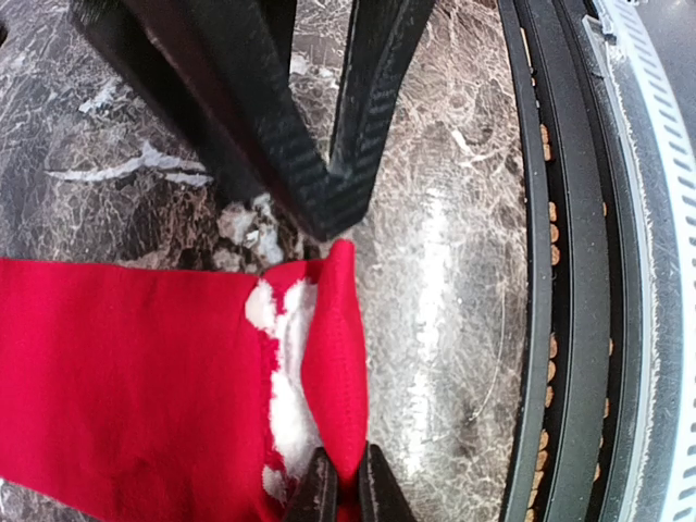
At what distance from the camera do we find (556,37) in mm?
150

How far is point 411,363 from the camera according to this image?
106mm

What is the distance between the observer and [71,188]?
111mm

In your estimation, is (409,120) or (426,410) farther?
(409,120)

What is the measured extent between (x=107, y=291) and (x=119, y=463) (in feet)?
0.172

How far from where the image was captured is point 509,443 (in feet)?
0.334

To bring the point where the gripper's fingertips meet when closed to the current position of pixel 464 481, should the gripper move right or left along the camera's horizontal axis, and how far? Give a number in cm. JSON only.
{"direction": "right", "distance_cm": 3.7}

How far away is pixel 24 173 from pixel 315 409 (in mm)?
143

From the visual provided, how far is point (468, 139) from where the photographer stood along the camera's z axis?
0.126 metres

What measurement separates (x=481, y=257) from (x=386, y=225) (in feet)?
0.108

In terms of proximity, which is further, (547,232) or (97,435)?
(547,232)

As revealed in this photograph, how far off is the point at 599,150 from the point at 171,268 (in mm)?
178

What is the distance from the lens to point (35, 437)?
0.084 metres

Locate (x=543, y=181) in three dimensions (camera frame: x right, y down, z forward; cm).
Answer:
(7.7, -3.1, 12.5)

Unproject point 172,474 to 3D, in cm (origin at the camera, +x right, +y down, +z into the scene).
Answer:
(-4.7, 5.9, 8.6)

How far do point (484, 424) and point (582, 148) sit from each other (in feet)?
0.390

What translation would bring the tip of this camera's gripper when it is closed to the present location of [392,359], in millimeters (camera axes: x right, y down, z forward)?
(13, -24, 16)

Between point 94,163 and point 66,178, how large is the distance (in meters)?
0.013

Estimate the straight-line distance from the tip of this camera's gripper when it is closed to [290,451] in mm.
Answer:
15

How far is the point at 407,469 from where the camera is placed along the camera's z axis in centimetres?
9.8

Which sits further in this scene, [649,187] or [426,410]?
[649,187]

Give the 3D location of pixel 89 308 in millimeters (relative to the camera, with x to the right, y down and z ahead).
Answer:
(-77, 14, 98)

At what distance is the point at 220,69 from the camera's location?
1.78 inches

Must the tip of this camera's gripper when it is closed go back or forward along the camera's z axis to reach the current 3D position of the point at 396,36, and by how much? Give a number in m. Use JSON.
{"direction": "back", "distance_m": 0.028}

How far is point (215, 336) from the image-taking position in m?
0.098
